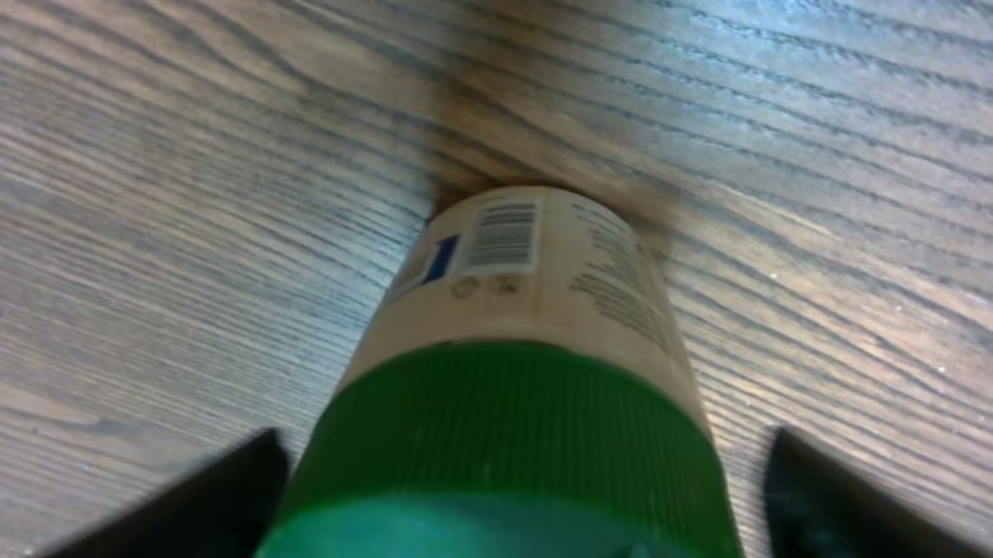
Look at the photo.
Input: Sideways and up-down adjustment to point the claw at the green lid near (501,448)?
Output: right: 0.1 cm / up: 3.1 cm
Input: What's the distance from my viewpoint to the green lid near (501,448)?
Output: 5.5 cm
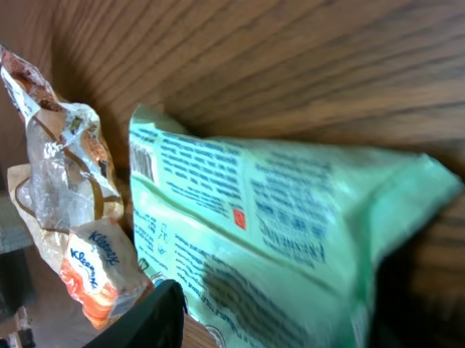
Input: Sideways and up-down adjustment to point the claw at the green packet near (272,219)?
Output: left: 0.0 cm / up: 2.8 cm
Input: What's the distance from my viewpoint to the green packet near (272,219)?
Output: 8.1 cm
